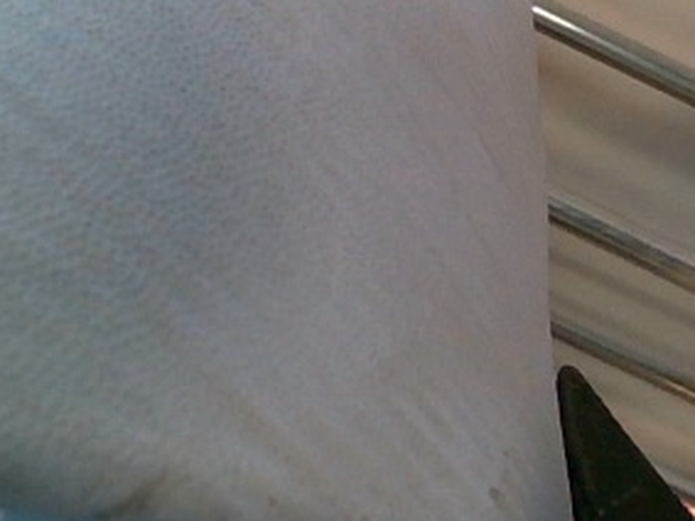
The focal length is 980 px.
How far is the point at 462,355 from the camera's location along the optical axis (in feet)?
0.238

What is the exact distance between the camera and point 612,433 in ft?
0.265

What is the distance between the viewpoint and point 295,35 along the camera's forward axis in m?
0.069

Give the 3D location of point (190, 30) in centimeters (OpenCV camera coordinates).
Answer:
(-1.0, -1.5, 6.5)

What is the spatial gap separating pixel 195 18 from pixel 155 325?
21 millimetres

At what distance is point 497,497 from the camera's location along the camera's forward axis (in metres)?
0.073

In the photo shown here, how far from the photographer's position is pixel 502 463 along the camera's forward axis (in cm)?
7.5

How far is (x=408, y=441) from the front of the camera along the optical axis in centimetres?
6.7

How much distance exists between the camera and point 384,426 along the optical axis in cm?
6.6

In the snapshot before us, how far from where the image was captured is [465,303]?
7.4 cm

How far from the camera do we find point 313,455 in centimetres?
6.3

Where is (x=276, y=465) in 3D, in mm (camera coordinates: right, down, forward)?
(-4, 12, 61)

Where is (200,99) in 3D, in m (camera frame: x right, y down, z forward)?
(-0.009, -0.011, 0.064)
